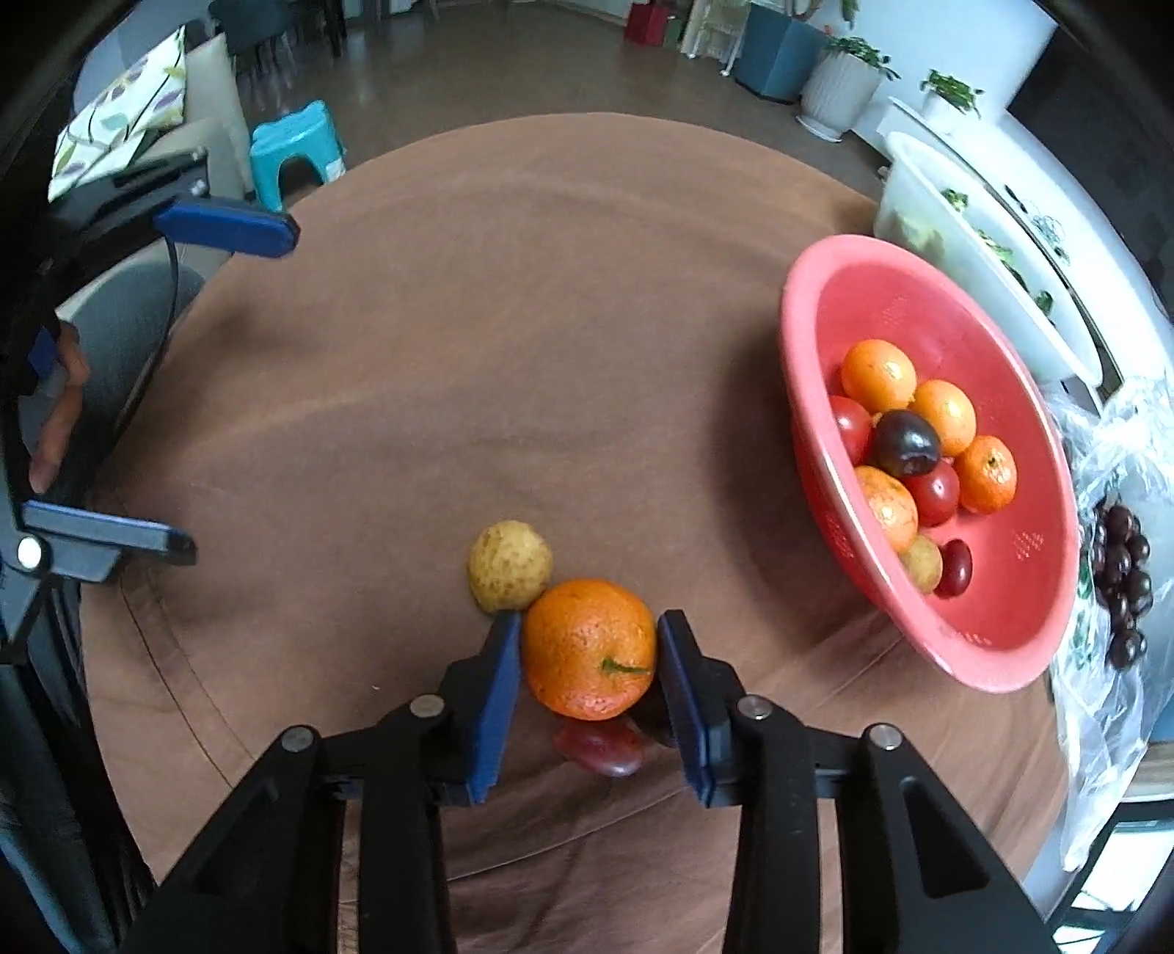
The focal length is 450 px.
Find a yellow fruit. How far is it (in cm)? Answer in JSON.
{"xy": [511, 561], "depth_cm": 12.2}
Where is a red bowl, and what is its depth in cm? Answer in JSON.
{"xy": [850, 289], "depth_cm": 15.0}
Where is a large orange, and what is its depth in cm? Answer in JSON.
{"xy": [894, 508], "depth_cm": 13.0}
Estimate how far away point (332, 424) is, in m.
0.148
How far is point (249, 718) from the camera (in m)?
0.112
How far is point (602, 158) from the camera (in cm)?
22.3
